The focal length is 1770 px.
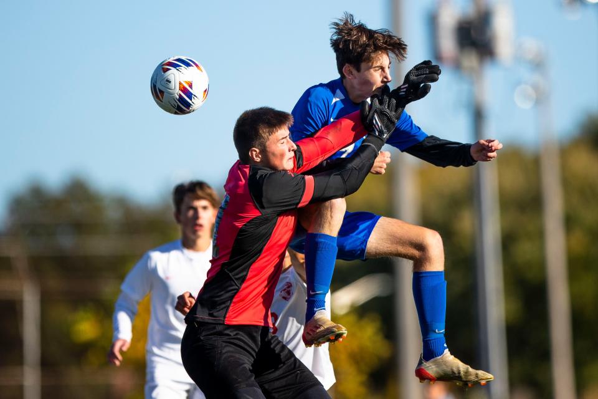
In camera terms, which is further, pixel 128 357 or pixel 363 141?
pixel 128 357

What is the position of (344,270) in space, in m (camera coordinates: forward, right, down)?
(73.31, 1.88, 2.96)

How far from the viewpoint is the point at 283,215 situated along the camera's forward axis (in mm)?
10164

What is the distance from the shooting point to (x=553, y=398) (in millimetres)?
55687

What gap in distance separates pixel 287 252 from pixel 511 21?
100 feet

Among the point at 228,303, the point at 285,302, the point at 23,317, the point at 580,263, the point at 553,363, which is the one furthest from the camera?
the point at 580,263

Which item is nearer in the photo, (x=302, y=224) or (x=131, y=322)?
(x=302, y=224)

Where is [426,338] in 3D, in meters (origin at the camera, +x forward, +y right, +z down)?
(11.01, 0.79, 0.86)

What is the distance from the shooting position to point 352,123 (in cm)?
1046

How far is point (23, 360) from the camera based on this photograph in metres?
39.0

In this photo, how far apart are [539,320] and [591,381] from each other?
4.63 metres

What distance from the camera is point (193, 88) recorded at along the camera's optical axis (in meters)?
11.1

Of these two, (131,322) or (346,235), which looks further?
(131,322)

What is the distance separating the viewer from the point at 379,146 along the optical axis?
34.5 feet

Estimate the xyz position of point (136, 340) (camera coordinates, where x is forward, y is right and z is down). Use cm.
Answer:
(3105, -285, 248)

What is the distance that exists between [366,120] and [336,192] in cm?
57

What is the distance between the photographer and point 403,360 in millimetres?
29219

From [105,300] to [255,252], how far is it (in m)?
33.9

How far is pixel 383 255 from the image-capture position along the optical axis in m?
11.1

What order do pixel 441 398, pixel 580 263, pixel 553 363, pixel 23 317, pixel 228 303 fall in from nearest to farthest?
1. pixel 228 303
2. pixel 441 398
3. pixel 23 317
4. pixel 553 363
5. pixel 580 263

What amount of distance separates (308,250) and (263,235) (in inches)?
24.1

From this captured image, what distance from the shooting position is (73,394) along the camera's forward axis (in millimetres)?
40094

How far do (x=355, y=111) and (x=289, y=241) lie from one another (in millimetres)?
953
